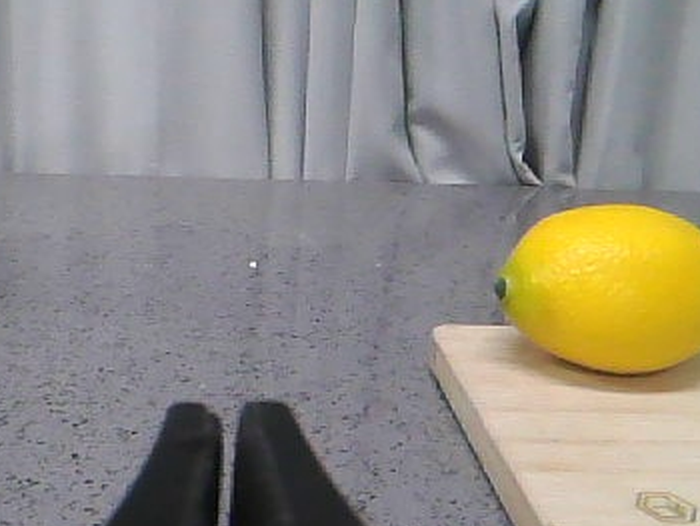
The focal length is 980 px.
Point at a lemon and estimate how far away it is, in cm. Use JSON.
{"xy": [619, 287], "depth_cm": 35.8}
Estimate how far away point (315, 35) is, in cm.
72.4
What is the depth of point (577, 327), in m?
0.364
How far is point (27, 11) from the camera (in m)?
0.747
